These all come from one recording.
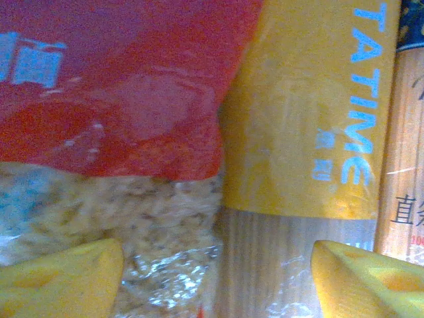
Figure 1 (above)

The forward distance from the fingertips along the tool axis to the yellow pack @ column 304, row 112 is 3.8 centimetres.
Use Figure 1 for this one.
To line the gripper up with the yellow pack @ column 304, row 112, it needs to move 3.7 centimetres to the right.
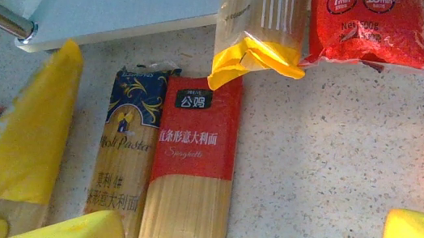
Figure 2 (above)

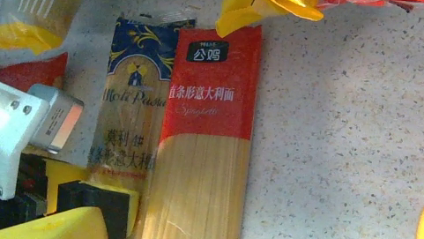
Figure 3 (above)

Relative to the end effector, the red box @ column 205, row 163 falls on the left.
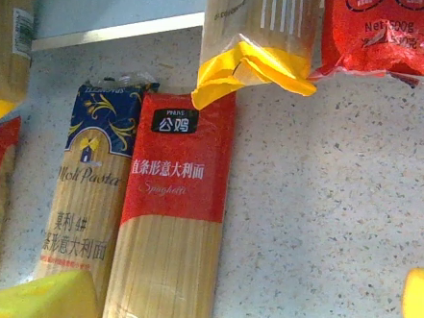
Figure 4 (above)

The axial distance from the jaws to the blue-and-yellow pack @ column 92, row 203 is 17.8 centimetres.
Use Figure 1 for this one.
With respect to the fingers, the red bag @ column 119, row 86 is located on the left.
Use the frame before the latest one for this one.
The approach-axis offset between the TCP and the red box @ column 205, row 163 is 15.6 centimetres.
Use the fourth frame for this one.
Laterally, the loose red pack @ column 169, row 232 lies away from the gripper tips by 5.5 centimetres to the left.
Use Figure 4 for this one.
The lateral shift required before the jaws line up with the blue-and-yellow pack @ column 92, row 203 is 12.1 centimetres to the left.
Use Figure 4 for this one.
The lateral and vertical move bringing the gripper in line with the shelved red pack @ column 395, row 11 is 7.6 centimetres to the right and 5.1 centimetres up.
